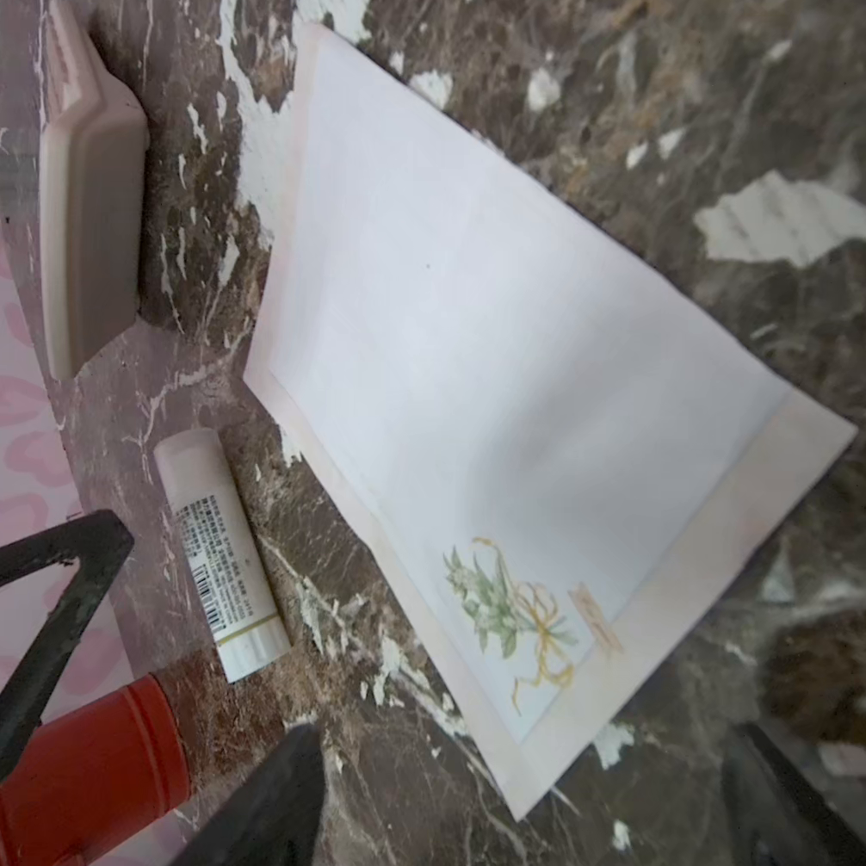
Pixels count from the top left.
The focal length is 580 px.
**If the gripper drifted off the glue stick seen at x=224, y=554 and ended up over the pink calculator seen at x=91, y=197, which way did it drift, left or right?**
left

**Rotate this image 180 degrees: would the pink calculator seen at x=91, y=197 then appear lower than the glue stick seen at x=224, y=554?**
yes

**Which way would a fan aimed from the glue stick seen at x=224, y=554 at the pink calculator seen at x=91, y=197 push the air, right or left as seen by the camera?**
left

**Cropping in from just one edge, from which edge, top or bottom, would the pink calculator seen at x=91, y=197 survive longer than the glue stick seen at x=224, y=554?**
bottom

